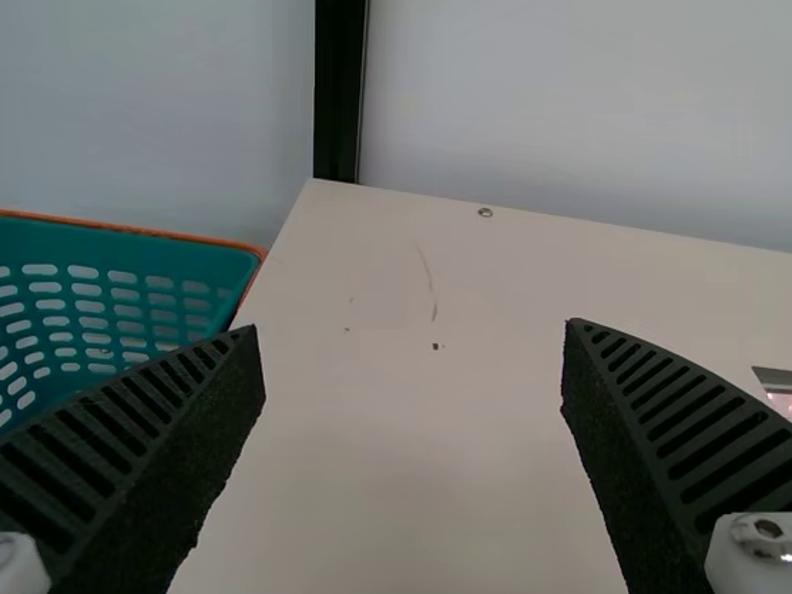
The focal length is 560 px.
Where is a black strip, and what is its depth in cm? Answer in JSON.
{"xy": [345, 80], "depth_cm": 47.6}
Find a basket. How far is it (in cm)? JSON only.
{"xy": [96, 298], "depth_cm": 52.3}
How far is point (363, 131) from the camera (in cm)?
53.7
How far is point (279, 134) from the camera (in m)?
0.55
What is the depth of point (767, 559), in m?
0.07
